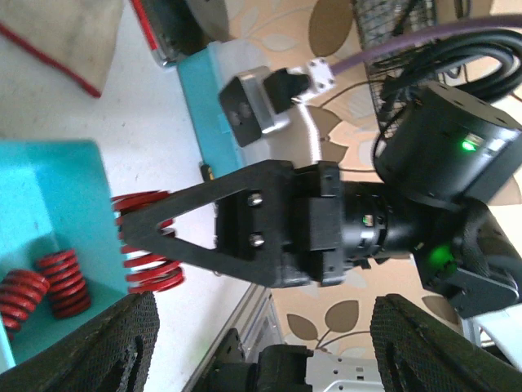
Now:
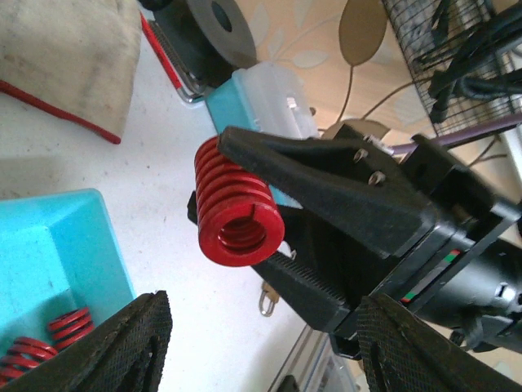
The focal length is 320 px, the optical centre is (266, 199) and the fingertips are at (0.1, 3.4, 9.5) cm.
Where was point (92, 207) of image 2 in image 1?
[87, 156]
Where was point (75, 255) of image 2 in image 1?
[62, 200]
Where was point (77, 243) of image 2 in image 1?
[65, 189]
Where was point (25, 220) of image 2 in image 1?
[13, 161]
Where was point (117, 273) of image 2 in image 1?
[108, 220]
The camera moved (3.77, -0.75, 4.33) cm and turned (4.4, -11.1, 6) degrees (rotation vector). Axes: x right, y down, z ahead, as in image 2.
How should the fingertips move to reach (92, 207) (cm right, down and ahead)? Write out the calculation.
In image 1: (87, 156)
Lens distortion: small
Corrected for the turn = (87, 156) rotated by (-4.4, 11.1, -6) degrees = (160, 198)
Shift in x = 160 - 92 = 68 px
Pixels from centre = 160 - 266 = -106 px
Depth = (focal length * move right - pixels from centre * move ahead) / shift = (320 * 3.77 - (-106) * 4.33) / 68 = (1206.4 - (-458.98)) / 68 = 1665.38 / 68 = 24.5 cm
Right of the camera = (x - centre x) * depth / focal length = (92 - 266) * 24.5 / 320 = -13.3 cm
Down from the camera = (y - centre y) * depth / focal length = (207 - 199) * 24.5 / 320 = 0.6 cm
Offset = (right, down, depth) - fingertips = (-13.3, 0.6, 24.5) - (0.1, 3.4, 9.5) = (-13.4, -2.8, 15.0) cm
If I closed now, would that point be between the fingertips? no
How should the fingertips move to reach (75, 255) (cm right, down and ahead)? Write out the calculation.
In image 1: (62, 200)
Lens distortion: small
Corrected for the turn = (62, 200) rotated by (-4.4, 11.1, -6) degrees = (142, 240)
Shift in x = 142 - 75 = 67 px
Pixels from centre = 142 - 266 = -124 px
Depth = (focal length * move right - pixels from centre * move ahead) / shift = (320 * 3.77 - (-124) * 4.33) / 67 = (1206.4 - (-536.92)) / 67 = 1743.32 / 67 = 26.0 cm
Right of the camera ≈ -15.7 cm
Down from the camera ≈ 4.6 cm
Offset = (right, down, depth) - fingertips = (-15.7, 4.6, 26.0) - (0.1, 3.4, 9.5) = (-15.8, 1.2, 16.5) cm
If I closed now, would that point be between the fingertips? no
